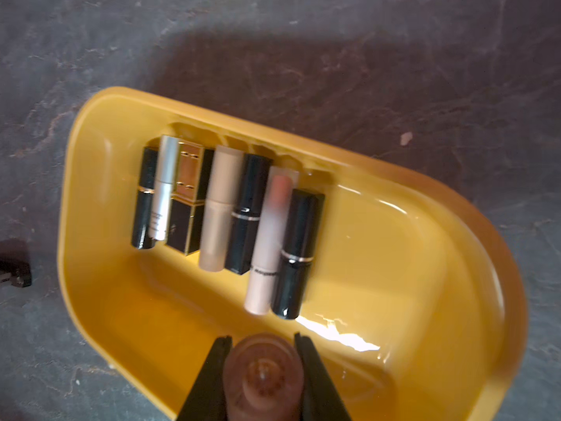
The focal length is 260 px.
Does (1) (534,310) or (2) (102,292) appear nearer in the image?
(1) (534,310)

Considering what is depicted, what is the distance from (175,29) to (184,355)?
0.764 feet

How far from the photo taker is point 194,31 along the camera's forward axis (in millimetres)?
195

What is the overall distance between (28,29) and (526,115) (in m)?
0.450

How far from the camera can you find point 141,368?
170 mm

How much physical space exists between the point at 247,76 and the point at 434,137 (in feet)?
0.407

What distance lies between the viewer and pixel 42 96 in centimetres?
27.5

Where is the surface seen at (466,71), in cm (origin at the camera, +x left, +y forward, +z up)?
(-9.5, 14.2, 6.7)

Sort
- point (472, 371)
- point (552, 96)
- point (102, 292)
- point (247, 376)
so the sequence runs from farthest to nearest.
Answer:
point (102, 292), point (552, 96), point (472, 371), point (247, 376)

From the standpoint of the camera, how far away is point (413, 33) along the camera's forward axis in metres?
0.147

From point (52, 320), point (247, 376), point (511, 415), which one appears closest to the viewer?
point (247, 376)

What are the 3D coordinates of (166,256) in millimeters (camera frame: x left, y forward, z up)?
(101, 226, -37)

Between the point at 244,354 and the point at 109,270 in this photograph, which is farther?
the point at 109,270

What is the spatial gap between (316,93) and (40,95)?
0.318 meters

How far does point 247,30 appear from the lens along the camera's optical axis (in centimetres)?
18.0

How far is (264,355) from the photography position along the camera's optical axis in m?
0.073

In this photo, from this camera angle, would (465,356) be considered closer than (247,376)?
No

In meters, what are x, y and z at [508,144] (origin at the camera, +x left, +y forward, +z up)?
(-0.113, 0.140, 0.031)

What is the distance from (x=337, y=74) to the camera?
0.163 m

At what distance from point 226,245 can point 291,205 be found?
57 millimetres

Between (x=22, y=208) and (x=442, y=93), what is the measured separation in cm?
45.6

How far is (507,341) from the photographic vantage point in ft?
0.303

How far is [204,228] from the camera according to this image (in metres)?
0.185
